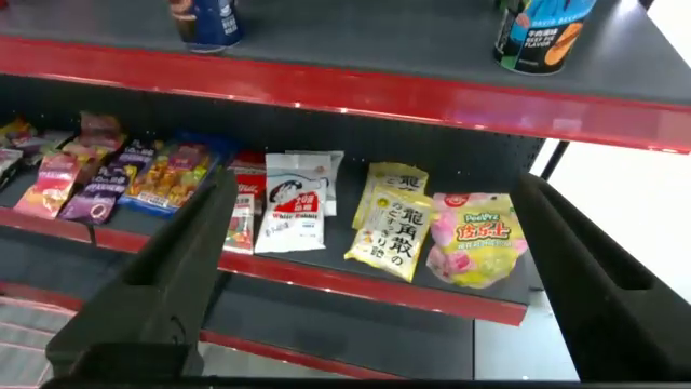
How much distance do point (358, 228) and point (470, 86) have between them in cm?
43.6

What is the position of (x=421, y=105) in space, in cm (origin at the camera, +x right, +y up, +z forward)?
(6.9, 8.2, 32.5)

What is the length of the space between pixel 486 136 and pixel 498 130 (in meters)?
0.42

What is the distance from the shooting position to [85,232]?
0.75 m

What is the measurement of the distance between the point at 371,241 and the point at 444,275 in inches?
5.60

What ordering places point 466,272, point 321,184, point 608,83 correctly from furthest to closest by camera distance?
point 321,184 > point 466,272 > point 608,83

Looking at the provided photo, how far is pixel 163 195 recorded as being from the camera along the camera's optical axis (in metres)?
0.75

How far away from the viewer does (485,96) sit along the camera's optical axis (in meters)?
0.31

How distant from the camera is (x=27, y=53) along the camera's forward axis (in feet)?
1.27

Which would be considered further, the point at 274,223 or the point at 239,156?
the point at 239,156

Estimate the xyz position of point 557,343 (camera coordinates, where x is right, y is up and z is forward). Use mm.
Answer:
(693, -484, 1163)

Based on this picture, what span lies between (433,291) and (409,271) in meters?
0.05

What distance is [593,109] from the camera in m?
0.30

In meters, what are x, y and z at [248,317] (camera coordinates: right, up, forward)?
(-0.276, -0.348, 1.012)

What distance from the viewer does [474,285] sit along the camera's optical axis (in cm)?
62.9

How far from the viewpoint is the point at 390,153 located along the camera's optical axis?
80.3 cm

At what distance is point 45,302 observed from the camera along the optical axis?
3.479 feet

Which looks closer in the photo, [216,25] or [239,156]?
[216,25]

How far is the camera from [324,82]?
1.093 feet

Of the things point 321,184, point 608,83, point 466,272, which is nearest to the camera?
point 608,83

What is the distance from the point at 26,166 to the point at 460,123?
103.1cm

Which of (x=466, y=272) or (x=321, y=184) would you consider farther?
(x=321, y=184)

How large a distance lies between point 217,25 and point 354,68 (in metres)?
0.14
